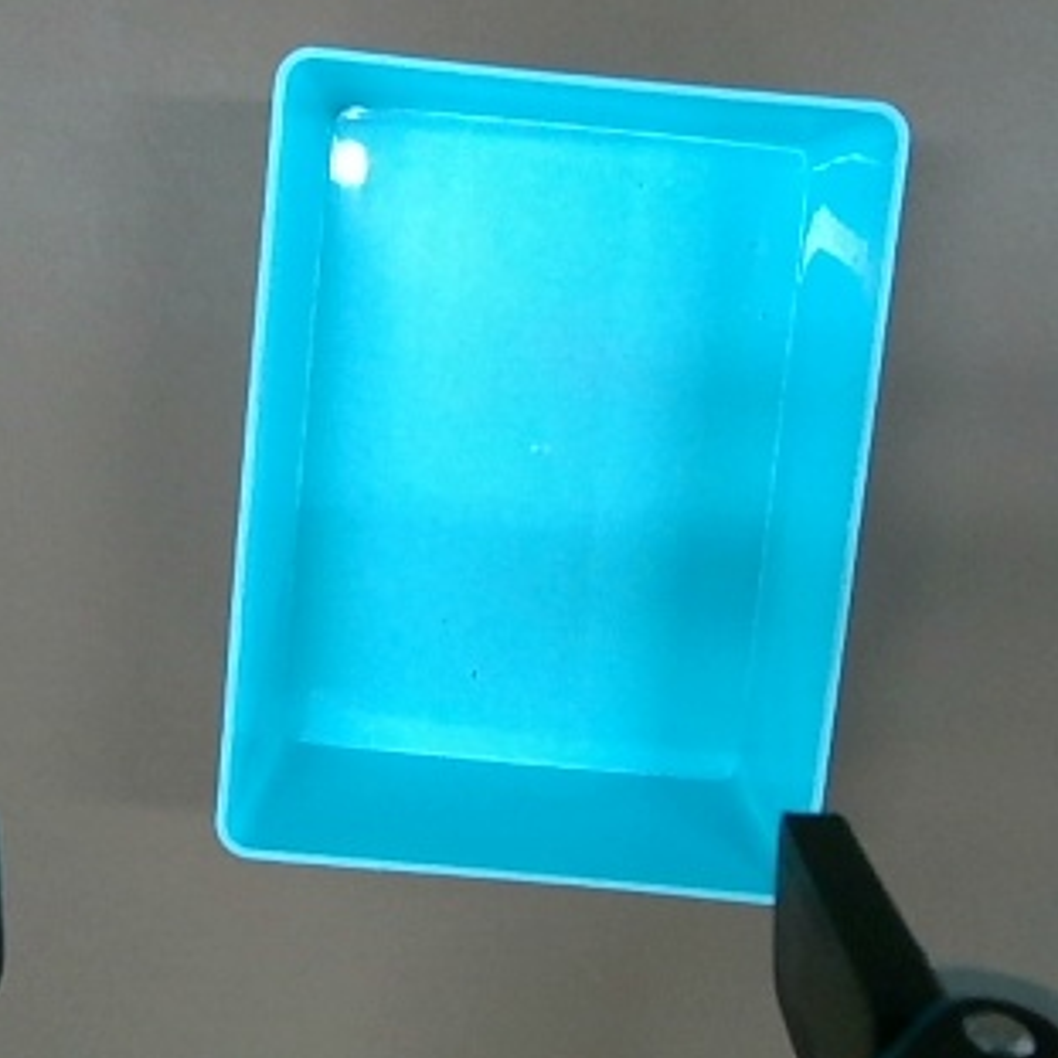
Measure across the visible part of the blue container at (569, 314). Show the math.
Actual size ≈ 24.5 cm
Opposite edges: (247, 449), (857, 508)
Size in pixels = √((857 − 247)² + (508 − 449)²) = 613 px
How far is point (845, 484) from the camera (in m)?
0.529
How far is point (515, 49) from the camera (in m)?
0.592
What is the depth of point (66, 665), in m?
0.621
